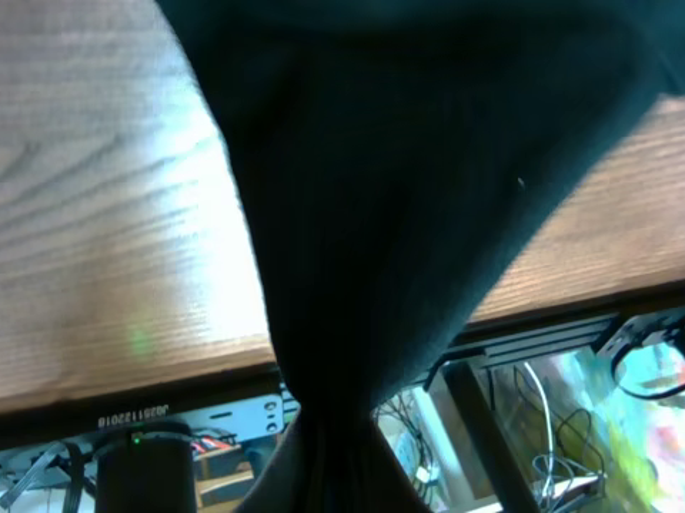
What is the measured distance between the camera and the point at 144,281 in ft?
0.831

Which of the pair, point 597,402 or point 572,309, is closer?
point 572,309

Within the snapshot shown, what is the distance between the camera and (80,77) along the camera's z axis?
6.61 inches

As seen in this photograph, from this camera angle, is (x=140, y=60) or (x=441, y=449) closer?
(x=140, y=60)

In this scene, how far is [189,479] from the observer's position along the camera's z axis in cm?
30.8

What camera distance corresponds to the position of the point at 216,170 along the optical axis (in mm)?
213

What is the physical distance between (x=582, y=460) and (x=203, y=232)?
151.0 centimetres

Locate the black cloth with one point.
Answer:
(421, 214)

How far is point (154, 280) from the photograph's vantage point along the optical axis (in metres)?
0.254

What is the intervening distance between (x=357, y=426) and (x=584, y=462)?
1586 mm

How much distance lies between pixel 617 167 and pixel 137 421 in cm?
34.7

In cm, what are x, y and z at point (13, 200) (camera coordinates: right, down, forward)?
(-14.1, -2.4, 19.6)

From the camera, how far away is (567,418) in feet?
4.729

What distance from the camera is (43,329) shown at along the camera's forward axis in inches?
10.24

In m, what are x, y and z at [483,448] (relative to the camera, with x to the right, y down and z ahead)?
(0.105, 0.143, 0.345)

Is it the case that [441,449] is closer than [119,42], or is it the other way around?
[119,42]

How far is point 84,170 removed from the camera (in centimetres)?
19.5

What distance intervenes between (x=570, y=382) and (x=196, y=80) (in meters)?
1.540
